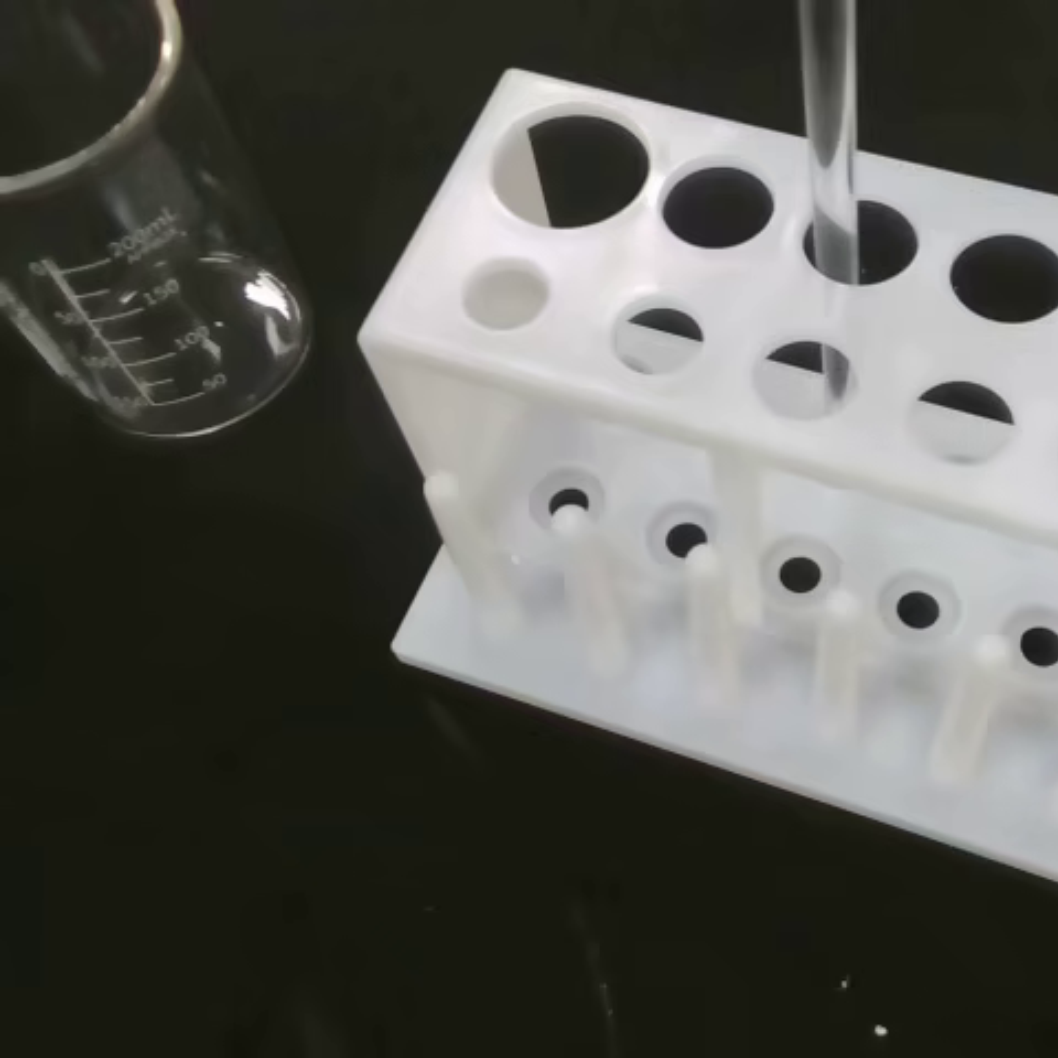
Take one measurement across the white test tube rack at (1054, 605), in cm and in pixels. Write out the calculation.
Real size ≈ 13.1 cm
Opposite edges: (839, 805), (1039, 195)
Apparent size = √((1039 - 839)² + (805 - 195)²) = 642 px
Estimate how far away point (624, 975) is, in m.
0.278
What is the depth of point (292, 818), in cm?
29.6
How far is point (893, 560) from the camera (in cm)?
31.1
